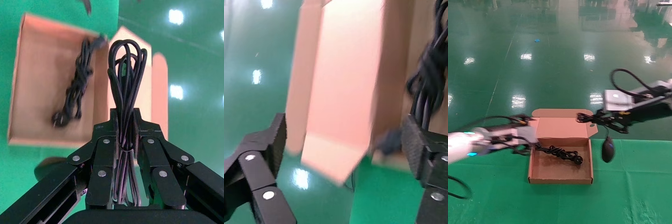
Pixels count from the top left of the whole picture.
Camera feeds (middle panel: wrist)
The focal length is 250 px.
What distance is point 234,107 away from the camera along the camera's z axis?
1.627 m

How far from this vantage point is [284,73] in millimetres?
1353

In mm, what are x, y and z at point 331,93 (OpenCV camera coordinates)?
(-6, -25, 351)

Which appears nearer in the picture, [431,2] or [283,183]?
[431,2]

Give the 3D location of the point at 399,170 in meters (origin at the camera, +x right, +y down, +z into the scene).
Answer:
(0.073, 0.068, 0.293)

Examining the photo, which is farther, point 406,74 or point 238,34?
point 238,34

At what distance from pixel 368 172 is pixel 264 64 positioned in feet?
4.251

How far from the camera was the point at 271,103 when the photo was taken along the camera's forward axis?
1.387 metres

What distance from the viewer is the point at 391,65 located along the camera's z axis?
0.938ft

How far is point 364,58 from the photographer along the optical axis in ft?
0.978

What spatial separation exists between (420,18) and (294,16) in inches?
47.05

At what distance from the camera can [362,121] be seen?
0.939 ft

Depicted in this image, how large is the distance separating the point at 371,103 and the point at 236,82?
1.554m

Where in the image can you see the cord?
[436,54]

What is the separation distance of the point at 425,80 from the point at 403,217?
153mm

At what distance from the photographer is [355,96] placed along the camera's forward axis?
0.999 ft

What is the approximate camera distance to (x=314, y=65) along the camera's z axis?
399 mm
